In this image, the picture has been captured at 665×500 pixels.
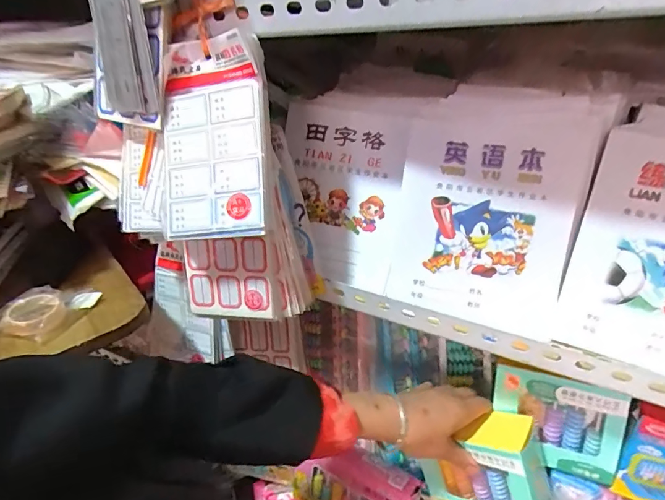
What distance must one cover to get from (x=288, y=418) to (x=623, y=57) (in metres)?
0.454

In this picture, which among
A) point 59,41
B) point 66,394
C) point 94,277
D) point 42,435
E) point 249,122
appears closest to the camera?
point 42,435

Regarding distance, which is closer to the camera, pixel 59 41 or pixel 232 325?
pixel 232 325

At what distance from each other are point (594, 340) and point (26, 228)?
0.656 meters

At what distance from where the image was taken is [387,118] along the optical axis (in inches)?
17.69

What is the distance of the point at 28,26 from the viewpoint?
1.927 ft

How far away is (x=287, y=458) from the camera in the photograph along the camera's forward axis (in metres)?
0.339

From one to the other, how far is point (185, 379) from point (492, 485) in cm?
35.0

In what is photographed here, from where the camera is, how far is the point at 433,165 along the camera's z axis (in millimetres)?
400

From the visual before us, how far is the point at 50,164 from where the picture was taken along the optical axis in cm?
48.8

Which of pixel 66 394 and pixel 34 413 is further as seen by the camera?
pixel 66 394

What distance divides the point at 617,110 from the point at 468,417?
0.328 m

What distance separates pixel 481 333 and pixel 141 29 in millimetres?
386

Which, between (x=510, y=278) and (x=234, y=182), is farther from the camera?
(x=510, y=278)

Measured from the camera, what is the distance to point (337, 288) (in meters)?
0.434

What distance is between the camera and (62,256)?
1.666 feet

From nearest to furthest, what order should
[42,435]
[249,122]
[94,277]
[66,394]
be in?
1. [42,435]
2. [66,394]
3. [249,122]
4. [94,277]

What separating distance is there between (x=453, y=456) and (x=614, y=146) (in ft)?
1.088

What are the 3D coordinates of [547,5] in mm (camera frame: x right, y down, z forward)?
(127, -144, 247)

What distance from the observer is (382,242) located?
0.440 m

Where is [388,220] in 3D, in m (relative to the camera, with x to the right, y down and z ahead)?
(0.059, -0.031, 0.440)

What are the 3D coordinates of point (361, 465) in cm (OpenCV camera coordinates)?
(3.5, 26.5, 51.5)

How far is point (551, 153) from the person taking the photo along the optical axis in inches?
14.54
